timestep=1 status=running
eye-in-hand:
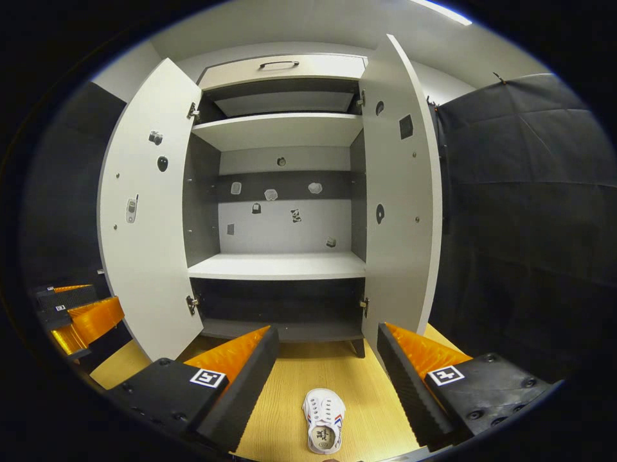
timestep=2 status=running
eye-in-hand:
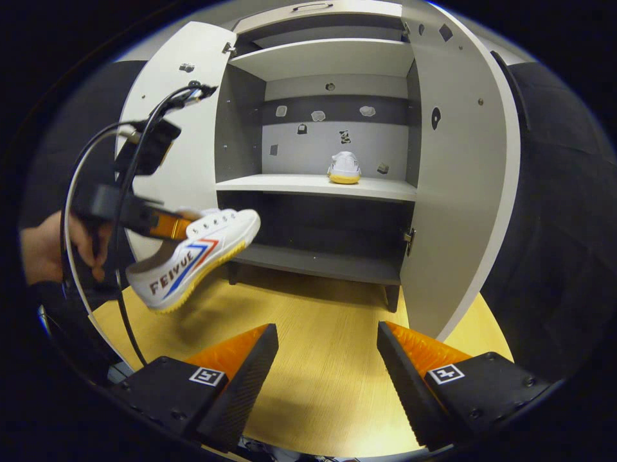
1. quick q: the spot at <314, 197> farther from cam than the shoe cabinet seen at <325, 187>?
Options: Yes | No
Yes
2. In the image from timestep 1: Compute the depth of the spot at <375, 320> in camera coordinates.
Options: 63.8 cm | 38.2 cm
38.2 cm
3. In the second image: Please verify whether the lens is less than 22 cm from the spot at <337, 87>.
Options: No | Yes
No
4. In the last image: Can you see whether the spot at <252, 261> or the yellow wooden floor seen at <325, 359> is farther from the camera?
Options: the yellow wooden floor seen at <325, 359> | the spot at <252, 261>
the spot at <252, 261>
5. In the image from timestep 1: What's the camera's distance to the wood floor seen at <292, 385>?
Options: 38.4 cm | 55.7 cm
38.4 cm
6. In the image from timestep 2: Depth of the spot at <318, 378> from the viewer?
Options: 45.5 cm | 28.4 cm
28.4 cm
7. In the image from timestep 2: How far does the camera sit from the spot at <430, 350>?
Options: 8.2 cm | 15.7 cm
8.2 cm
